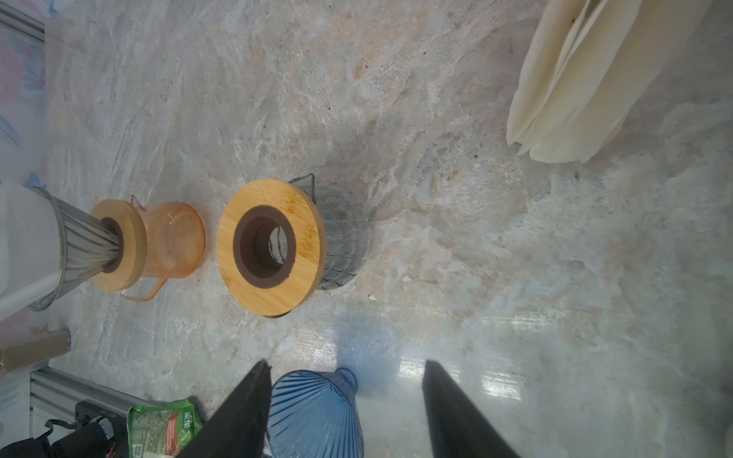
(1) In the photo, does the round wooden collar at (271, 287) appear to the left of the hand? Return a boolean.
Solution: true
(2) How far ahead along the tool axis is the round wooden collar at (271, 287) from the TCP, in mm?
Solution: ~96 mm
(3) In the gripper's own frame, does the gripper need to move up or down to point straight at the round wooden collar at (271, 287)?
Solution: down
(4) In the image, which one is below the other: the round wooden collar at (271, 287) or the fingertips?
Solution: the fingertips
